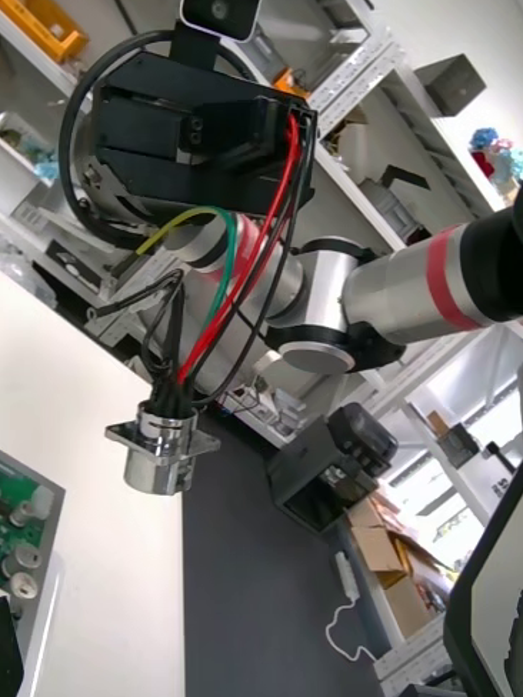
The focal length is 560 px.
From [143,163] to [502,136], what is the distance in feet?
11.090

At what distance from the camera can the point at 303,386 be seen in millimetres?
3732

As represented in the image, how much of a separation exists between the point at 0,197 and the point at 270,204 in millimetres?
2708

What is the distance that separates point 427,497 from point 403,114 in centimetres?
242.4

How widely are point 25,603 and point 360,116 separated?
111.90 inches

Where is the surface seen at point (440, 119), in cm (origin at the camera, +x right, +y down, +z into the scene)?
(86.8, -111.2, 269.5)

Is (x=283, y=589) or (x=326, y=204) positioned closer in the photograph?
(x=283, y=589)

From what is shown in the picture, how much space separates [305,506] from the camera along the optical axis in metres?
3.133

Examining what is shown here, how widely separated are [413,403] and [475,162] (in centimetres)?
143.9

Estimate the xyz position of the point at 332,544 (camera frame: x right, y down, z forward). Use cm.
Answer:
(40.8, 113.4, 319.4)

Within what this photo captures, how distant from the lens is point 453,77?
250.8cm

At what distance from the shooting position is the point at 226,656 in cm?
181.4

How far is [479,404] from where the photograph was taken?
139.69 inches

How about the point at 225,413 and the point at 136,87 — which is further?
the point at 225,413

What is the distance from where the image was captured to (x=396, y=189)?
10.071 feet

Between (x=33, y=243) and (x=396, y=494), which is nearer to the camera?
(x=33, y=243)

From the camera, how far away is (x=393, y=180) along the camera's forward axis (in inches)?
118.38

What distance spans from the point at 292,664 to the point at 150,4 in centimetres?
293.6

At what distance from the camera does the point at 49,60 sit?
230.9 cm

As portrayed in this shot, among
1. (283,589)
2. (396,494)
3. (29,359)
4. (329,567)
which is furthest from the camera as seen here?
(396,494)

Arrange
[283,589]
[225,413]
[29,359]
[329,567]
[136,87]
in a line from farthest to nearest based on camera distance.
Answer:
[225,413] > [329,567] > [283,589] > [29,359] > [136,87]

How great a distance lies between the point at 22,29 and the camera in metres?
2.268

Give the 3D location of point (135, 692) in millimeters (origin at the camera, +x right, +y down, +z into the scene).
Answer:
(-122, 334, 536)
